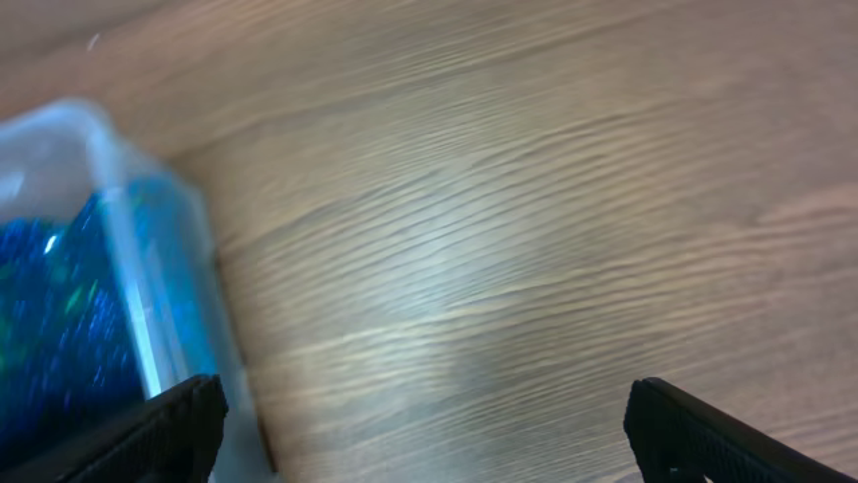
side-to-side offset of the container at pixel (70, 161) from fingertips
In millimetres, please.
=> 264 left
